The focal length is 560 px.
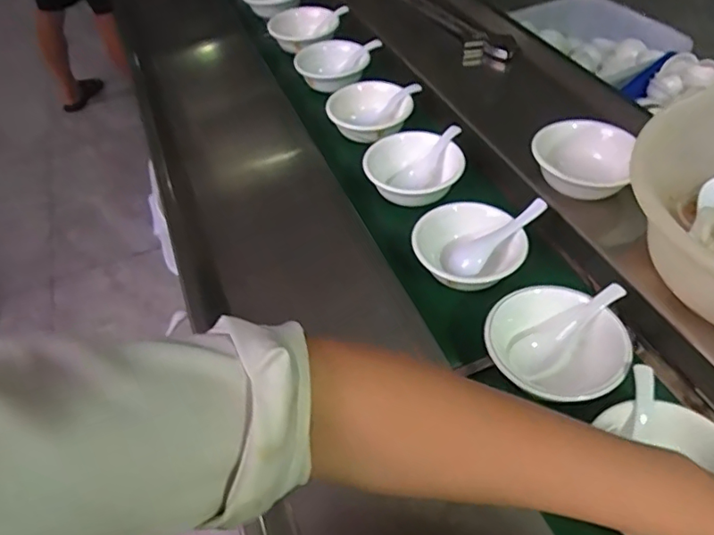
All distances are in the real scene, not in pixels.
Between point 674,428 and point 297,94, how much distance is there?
2.471 feet

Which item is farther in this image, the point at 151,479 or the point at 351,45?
the point at 351,45

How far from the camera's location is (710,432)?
14.97 inches

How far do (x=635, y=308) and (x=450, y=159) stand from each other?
0.878ft

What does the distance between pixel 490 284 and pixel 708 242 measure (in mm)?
197

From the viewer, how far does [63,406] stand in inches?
7.60

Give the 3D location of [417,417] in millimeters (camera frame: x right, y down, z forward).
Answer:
(29, 72, 267)

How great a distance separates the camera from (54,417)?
0.190 metres

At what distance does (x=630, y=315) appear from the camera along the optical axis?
0.529 meters

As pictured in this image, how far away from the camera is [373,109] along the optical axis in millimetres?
763

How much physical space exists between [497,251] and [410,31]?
0.571m

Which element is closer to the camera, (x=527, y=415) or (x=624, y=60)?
(x=527, y=415)

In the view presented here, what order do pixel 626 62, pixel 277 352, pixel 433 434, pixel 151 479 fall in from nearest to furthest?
1. pixel 151 479
2. pixel 277 352
3. pixel 433 434
4. pixel 626 62

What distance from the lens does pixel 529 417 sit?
0.279m

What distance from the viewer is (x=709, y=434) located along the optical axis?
1.248 ft

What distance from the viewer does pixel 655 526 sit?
0.264 m

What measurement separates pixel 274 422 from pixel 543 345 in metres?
0.323

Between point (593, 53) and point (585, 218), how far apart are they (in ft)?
5.120

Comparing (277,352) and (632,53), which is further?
(632,53)

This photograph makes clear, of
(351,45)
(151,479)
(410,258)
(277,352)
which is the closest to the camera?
(151,479)

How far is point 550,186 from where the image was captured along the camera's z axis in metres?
0.612

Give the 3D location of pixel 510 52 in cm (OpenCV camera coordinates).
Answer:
(22.0, -30.8, 79.4)

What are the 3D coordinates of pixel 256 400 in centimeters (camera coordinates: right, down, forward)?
(-4.2, 5.6, 23.4)
